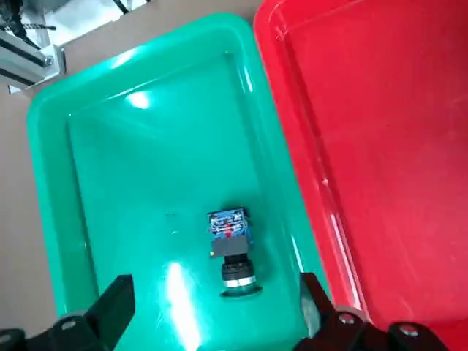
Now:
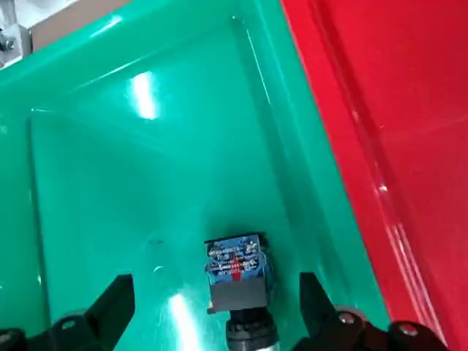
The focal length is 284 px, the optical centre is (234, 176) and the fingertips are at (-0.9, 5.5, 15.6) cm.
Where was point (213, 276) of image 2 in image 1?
[213, 235]
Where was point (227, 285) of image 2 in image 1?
[222, 241]
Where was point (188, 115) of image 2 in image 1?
[191, 122]
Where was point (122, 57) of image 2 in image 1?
[139, 78]
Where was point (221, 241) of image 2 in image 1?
[218, 213]
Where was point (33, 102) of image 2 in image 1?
[69, 111]
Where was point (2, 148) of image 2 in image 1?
[50, 145]
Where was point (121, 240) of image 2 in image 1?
[145, 212]
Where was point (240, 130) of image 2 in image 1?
[230, 135]
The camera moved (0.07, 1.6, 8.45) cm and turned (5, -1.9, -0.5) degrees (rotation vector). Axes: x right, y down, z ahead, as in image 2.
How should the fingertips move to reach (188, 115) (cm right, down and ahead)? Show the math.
Same point in image 1: (191, 122)
Lens distortion: small
Without the rotation = (191, 122) rotated by (-5, 1.9, 0.5) degrees = (201, 147)
Shift in y = 147 − 115 = 32 px
Pixels from centre = 147 − 176 = -29 px
Depth = (focal length × move down − pixels from centre × move ahead) / shift = (284 × 1.6 − (-29) × 8.45) / 32 = (454.4 − (-245.05)) / 32 = 699.45 / 32 = 21.9 cm
Right of the camera = (x − centre x) × depth / focal length = (188 − 234) × 21.9 / 284 = -3.5 cm
Down from the camera = (y − centre y) × depth / focal length = (115 − 176) × 21.9 / 284 = -4.7 cm
Offset = (right, down, depth) − fingertips = (-3.5, -4.7, 21.9) − (-0.9, 5.5, 15.6) = (-2.6, -10.2, 6.3) cm
Is that point where the fingertips would close? no
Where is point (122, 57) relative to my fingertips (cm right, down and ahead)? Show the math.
Same point in image 1: (139, 78)
Lens distortion: small
Without the rotation = (139, 78) rotated by (-5, 1.9, 0.5) degrees = (152, 105)
Shift in y = 105 − 57 = 48 px
Pixels from centre = 105 − 176 = -71 px
Depth = (focal length × move down − pixels from centre × move ahead) / shift = (284 × 1.6 − (-71) × 8.45) / 48 = (454.4 − (-599.95)) / 48 = 1054.35 / 48 = 22.0 cm
Right of the camera ≈ -8.8 cm
Down from the camera ≈ -9.3 cm
Offset = (right, down, depth) − fingertips = (-8.8, -9.3, 22.0) − (-0.9, 5.5, 15.6) = (-7.9, -14.8, 6.4) cm
Is that point where the fingertips would close? no
